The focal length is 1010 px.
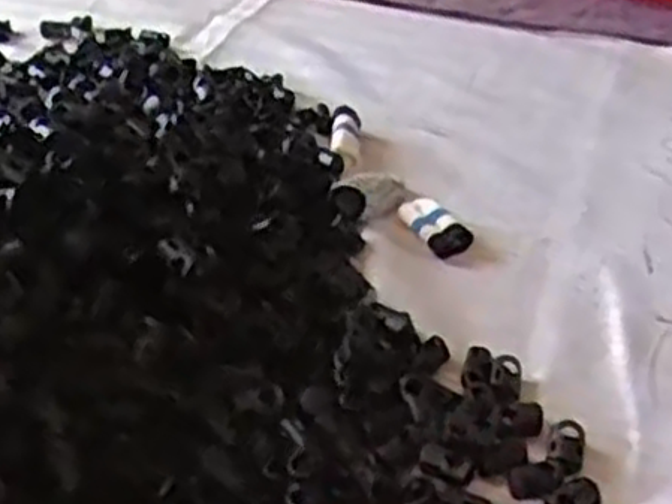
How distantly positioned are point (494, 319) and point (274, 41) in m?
0.307

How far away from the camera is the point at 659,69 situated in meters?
0.623

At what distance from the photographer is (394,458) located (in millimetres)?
390

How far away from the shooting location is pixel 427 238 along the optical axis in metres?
0.507

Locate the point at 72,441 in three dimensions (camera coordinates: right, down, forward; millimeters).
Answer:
(-91, 66, 372)

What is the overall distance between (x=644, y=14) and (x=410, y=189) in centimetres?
25.1

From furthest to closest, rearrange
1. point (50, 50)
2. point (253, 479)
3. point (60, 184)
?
point (50, 50), point (60, 184), point (253, 479)

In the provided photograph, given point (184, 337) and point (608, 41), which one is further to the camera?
point (608, 41)

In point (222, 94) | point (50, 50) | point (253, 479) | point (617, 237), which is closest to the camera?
point (253, 479)

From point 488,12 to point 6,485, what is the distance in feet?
1.520

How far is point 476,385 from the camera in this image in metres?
0.419

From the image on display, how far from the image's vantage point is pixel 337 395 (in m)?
0.403

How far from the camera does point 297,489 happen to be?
0.372 m

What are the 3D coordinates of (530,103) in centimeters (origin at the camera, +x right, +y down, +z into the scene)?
(11.8, -9.0, 60.6)

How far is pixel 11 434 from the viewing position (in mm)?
367

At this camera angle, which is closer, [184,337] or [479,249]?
[184,337]

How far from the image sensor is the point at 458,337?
0.448 meters

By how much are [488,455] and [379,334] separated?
0.233ft

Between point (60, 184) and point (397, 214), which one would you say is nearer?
point (60, 184)

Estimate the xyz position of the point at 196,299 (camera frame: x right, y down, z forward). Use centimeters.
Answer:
(-5.5, 1.9, 41.2)

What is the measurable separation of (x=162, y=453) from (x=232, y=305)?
0.068 meters

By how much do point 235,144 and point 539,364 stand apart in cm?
19.5

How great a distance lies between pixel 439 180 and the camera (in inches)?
21.77
